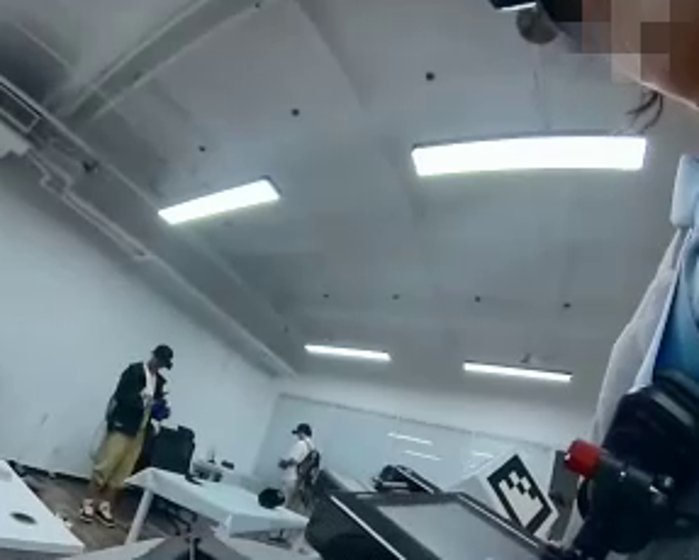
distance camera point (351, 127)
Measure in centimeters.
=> 306.1 cm or so.
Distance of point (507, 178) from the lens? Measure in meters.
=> 3.256 m, roughly.
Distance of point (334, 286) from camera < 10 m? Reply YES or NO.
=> YES.
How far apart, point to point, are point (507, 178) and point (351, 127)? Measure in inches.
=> Around 52.0 in, point to point.
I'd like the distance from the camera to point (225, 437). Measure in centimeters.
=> The camera is 535.6 cm from point (225, 437).
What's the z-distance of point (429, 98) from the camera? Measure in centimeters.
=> 274.1 cm.
